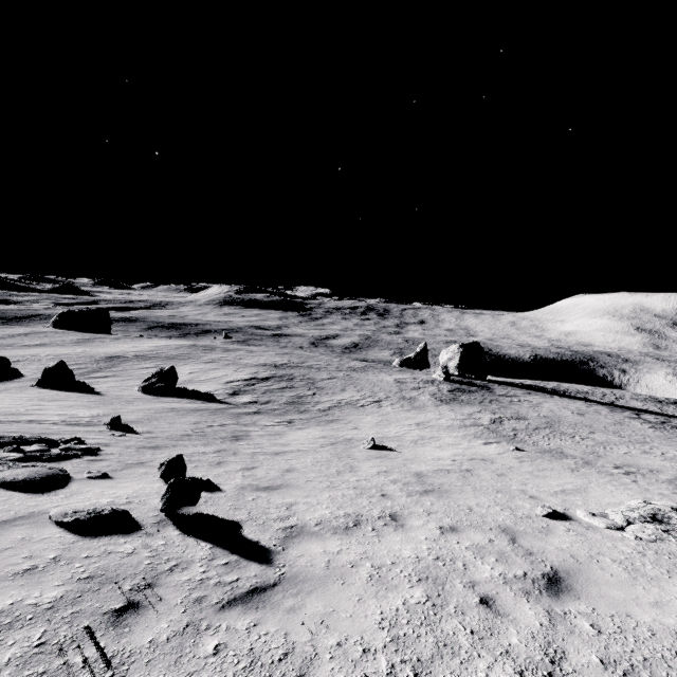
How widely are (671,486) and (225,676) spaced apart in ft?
45.9

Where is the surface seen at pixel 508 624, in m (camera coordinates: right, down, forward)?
(1.91, 3.22, 3.81)

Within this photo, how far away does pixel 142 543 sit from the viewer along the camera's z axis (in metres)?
4.88

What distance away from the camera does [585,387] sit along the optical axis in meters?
63.4

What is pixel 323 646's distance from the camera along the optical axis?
330 cm

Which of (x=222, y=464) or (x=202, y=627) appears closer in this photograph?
(x=202, y=627)

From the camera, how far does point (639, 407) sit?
4675 centimetres

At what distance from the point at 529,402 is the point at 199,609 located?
3572 cm

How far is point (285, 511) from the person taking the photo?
683 centimetres

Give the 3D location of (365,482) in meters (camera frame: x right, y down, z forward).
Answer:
(0.75, 4.00, 9.38)

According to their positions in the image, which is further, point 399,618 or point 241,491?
point 241,491

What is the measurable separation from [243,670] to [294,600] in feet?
3.59

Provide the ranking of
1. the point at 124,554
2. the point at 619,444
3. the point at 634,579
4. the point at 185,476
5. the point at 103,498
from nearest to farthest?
the point at 124,554 < the point at 634,579 < the point at 103,498 < the point at 185,476 < the point at 619,444

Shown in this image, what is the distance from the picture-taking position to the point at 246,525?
5.98 metres

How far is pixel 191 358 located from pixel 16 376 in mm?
17312

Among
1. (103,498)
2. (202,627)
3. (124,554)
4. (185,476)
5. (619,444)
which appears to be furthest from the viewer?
(619,444)

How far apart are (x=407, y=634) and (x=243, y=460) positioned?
830cm

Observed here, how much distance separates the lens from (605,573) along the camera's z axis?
5141 millimetres

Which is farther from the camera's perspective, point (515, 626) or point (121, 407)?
point (121, 407)

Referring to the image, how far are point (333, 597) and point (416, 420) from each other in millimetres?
19384

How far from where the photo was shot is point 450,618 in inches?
152

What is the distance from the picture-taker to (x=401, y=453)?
14.1 metres

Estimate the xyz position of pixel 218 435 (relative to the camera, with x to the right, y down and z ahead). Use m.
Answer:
(-5.41, 4.36, 15.25)
